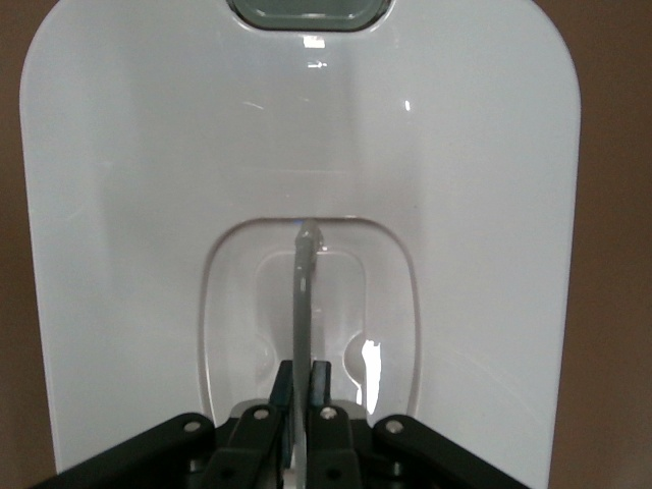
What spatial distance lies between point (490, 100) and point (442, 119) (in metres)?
0.020

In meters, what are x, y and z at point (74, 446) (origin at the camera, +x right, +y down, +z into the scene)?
(-0.108, 0.084, 0.167)

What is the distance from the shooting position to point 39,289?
6.13 inches

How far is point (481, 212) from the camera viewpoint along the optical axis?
0.165 meters

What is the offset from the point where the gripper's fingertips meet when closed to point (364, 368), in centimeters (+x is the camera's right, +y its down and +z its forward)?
(2.6, -1.0, 1.0)

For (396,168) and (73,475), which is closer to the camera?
(73,475)

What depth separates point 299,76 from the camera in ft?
0.505

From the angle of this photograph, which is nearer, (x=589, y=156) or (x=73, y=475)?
(x=73, y=475)

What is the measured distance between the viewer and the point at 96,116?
15.1cm

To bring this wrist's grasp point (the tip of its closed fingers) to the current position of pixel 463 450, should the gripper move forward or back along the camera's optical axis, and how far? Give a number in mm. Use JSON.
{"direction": "back", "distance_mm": 63}

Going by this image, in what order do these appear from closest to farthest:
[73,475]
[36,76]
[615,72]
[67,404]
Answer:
1. [73,475]
2. [36,76]
3. [67,404]
4. [615,72]

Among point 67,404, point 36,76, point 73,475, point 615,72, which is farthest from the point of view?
point 615,72

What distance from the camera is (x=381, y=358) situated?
0.174 meters

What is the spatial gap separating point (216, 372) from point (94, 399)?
2.02 inches

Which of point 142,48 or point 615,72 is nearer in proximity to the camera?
point 142,48

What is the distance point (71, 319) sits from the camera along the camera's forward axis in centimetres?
16.0

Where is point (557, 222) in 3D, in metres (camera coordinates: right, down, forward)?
(0.096, -0.011, 0.164)

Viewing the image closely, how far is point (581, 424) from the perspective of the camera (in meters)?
0.380

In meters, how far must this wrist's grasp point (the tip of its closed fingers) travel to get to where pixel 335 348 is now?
0.024

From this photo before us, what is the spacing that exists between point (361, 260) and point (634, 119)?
1.069ft

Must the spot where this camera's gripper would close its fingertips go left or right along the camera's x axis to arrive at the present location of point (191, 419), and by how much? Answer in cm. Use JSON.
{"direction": "left", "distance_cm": 2.9}

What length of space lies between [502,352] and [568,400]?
27.9 cm

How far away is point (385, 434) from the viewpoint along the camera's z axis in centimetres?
10.7

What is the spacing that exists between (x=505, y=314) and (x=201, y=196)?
13.8cm

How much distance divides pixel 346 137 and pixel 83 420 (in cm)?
16.2

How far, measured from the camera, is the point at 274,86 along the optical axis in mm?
154

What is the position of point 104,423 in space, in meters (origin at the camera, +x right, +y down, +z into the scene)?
(-0.096, 0.074, 0.166)
